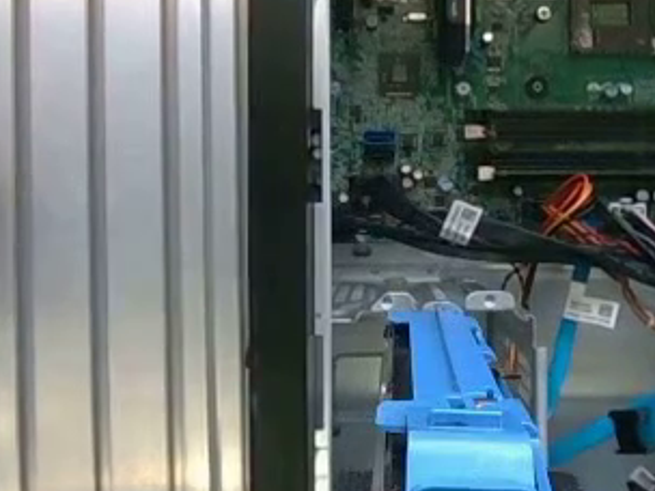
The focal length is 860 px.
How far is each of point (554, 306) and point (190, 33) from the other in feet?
0.80

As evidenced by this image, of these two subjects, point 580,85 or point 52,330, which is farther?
point 52,330

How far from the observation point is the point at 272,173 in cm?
28.4

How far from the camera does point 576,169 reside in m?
0.42

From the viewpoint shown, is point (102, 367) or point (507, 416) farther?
point (102, 367)

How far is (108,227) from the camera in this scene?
0.47 metres

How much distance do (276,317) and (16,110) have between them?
0.25 m

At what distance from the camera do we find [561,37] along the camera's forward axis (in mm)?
429

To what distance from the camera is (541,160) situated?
42.2 centimetres

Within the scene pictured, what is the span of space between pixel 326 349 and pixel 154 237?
20.0 centimetres

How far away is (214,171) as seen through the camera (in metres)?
0.47

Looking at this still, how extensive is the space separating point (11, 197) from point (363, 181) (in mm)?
197

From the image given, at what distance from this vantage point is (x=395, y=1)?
1.393ft

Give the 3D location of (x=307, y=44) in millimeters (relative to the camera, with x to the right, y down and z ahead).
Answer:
(-7, -67, 284)

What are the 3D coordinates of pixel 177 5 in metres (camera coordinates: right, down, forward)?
(-0.080, -0.129, 0.459)

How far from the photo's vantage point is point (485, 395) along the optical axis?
0.15 metres

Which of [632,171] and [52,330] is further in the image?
[52,330]
